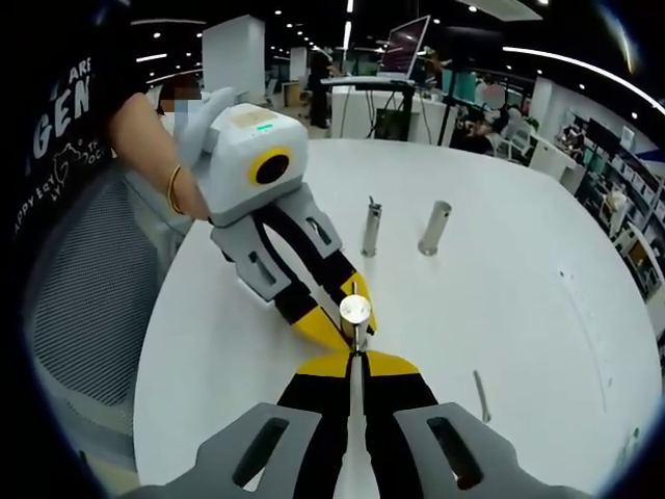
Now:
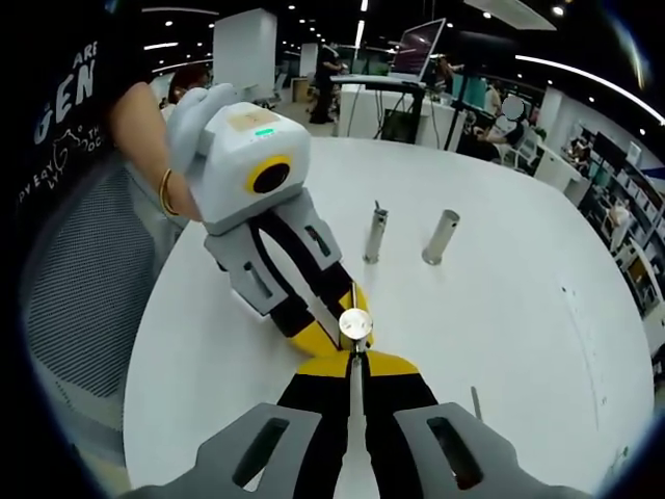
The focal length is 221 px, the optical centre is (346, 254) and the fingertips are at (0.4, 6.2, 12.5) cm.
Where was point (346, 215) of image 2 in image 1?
[343, 213]
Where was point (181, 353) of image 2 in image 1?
[190, 350]
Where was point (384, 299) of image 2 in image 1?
[383, 293]
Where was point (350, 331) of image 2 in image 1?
[350, 316]
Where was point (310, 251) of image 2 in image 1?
[311, 240]
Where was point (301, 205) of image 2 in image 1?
[302, 197]
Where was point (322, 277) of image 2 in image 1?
[324, 264]
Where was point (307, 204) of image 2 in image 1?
[307, 196]
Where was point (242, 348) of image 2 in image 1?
[248, 342]
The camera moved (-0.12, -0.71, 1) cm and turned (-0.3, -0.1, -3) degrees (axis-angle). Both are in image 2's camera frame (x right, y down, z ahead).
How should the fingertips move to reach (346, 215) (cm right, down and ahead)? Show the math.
In image 1: (343, 213)
Lens distortion: small
Corrected for the turn = (343, 213) rotated by (0.3, 0.1, 3) degrees = (346, 212)
Disparity in y = 212 - 215 = -3 px, too small to triangulate
Depth by eye ≈ 28.7 cm
Right of the camera = (x - centre x) × depth / focal length = (346 - 346) × 28.7 / 221 = 0.0 cm
Down from the camera = (y - centre y) × depth / focal length = (215 - 254) × 28.7 / 221 = -5.1 cm
From the fingertips = (right, down, depth) - fingertips = (0.0, -5.1, 28.7) - (0.4, 6.2, 12.5) = (-0.4, -11.3, 16.2) cm
Is that point where the fingertips would close? no
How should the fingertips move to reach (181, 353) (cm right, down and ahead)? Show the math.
In image 1: (190, 350)
Lens distortion: too large to triangulate
Depth by eye ≈ 14.2 cm
Right of the camera ≈ -15.0 cm
Down from the camera ≈ 9.0 cm
From the fingertips = (right, down, depth) - fingertips = (-15.0, 9.0, 14.2) - (0.4, 6.2, 12.5) = (-15.4, 2.8, 1.7) cm
Is that point where the fingertips would close? no
